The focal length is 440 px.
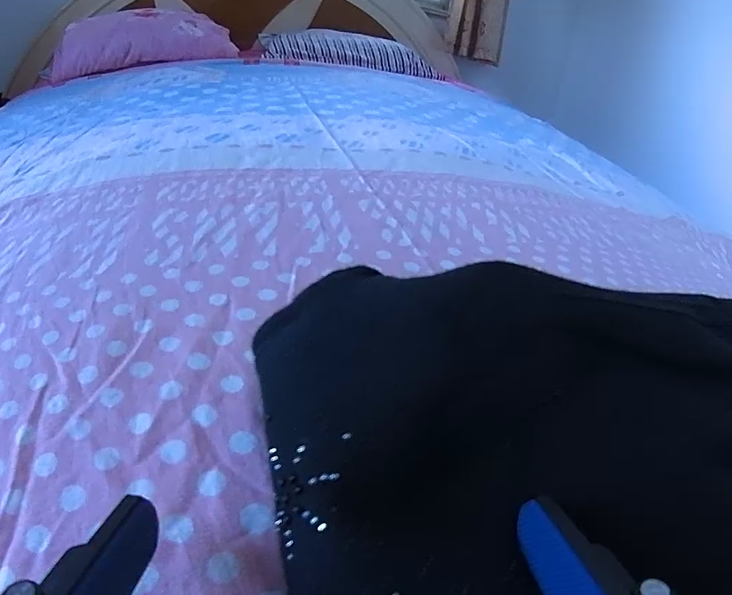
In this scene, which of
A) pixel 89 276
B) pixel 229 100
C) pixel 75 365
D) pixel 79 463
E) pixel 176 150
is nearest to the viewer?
pixel 79 463

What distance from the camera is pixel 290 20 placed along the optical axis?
1.478 metres

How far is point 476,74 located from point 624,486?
210.7 cm

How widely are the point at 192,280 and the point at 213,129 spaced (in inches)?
12.36

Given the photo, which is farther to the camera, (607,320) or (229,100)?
(229,100)

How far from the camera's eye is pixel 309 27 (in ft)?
4.980

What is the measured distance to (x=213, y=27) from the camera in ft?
3.788

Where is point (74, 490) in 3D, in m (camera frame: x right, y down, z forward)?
(-0.099, 0.061, 0.113)

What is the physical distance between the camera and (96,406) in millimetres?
143

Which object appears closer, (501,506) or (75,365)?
(501,506)

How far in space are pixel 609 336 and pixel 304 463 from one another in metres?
0.131

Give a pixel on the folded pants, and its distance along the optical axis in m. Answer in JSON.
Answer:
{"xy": [526, 459], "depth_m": 0.127}

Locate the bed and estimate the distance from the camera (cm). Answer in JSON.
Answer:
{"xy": [62, 316], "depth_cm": 18.2}

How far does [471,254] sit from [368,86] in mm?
781

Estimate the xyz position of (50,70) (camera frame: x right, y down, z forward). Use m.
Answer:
(-0.965, -0.796, 0.992)

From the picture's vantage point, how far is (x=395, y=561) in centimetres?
10.6

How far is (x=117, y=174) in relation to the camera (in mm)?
333

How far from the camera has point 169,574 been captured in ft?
0.323

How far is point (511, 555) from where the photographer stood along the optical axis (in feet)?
0.341
